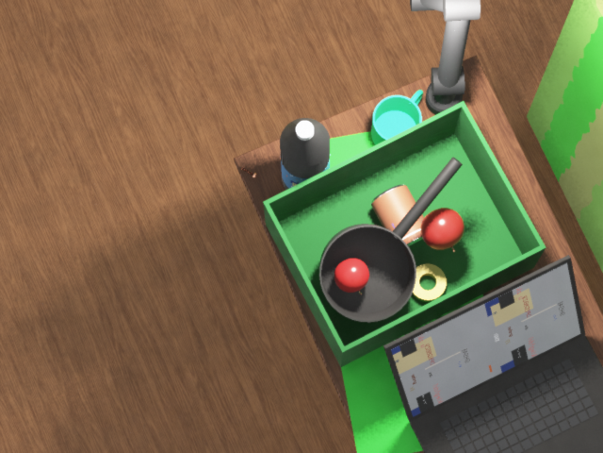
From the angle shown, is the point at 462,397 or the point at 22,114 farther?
the point at 22,114

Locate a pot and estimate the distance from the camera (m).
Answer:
(379, 260), 3.117 m

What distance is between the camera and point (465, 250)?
3.184 metres

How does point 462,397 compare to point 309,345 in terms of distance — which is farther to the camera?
point 309,345

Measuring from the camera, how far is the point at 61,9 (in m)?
4.039

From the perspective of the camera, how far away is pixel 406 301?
9.943 ft

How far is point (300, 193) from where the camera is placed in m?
3.081

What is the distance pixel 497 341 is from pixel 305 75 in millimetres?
1148

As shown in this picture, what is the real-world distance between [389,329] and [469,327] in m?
0.138

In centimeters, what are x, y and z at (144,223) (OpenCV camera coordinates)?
(-35.5, -0.7, 391.9)

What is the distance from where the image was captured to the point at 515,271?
310.3 cm

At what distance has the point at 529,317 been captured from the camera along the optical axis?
9.972 feet

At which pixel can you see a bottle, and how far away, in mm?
(303, 151), 2956 mm

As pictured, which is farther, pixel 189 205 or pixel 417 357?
pixel 189 205

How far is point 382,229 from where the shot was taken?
3114 mm

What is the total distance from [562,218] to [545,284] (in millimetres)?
941

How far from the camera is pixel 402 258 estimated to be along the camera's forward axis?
122.74 inches

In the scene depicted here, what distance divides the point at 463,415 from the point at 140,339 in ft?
3.277

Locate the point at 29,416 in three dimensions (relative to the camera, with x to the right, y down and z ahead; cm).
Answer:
(-60.0, 41.9, 382.0)
